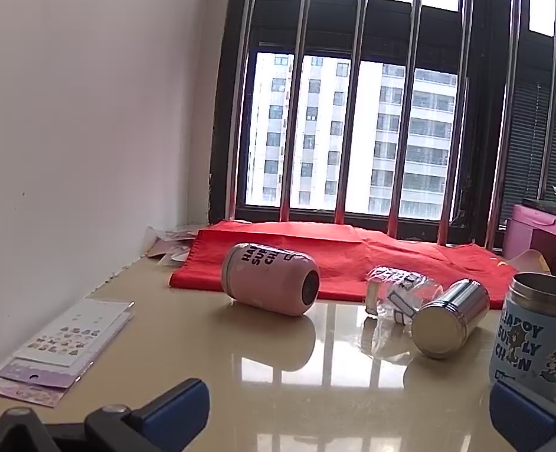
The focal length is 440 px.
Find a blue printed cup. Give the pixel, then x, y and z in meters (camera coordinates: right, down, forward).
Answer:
[539, 334], at (0.226, 0.092, 0.328)

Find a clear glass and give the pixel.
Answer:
[398, 290]

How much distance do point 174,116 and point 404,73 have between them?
546 mm

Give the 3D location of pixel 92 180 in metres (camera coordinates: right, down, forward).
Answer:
(-0.273, -0.071, 0.608)

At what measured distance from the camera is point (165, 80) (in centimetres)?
87.3

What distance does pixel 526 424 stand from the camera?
9.7 cm

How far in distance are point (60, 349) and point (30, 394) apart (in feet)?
0.297

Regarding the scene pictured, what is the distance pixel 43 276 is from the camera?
484mm

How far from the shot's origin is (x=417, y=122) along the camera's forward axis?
1032 millimetres

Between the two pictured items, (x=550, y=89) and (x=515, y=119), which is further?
(x=515, y=119)

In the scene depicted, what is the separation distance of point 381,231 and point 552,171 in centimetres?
49.6

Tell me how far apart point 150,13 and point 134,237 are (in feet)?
1.355

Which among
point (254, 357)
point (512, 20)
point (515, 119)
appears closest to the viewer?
point (254, 357)

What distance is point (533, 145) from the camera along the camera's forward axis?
1.030 meters

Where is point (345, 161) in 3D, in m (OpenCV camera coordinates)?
(0.154, -0.151, 1.016)

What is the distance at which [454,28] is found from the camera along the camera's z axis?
3.180ft

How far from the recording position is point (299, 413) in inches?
13.86

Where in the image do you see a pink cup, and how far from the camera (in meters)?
[271, 279], 0.550 meters

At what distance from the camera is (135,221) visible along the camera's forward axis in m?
0.799

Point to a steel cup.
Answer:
(449,318)

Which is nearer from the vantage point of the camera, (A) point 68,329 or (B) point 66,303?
(A) point 68,329
